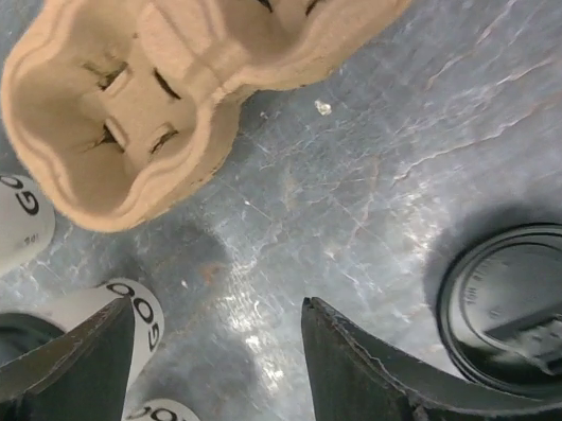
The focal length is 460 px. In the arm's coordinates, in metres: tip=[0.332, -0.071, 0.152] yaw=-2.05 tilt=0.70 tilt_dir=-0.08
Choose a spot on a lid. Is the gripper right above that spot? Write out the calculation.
Lid: at (543, 313)
Where the gripper would land: (293, 227)
Offset right in the picture ≈ 0.132 m
Offset up in the picture ≈ -0.034 m
Picture right, in the arm's axes = (cos(yaw), sin(yaw)) = (cos(-2.05), sin(-2.05)) = (-0.461, -0.887)
Picture up, in the arm's axes = (-sin(yaw), cos(yaw)) = (0.887, -0.461)
Move = offset right * picture right + offset up * picture up = 0.132 * (-0.461, -0.887) + (-0.034) * (0.887, -0.461) = (-0.091, -0.101) m
Goal = tip + move = (0.332, -0.071) + (-0.091, -0.101) = (0.241, -0.172) m
Length of the move = sqrt((-0.091)^2 + (-0.101)^2) = 0.136 m
Lined up (within 0.02 m)? 0.136 >= 0.02, so no
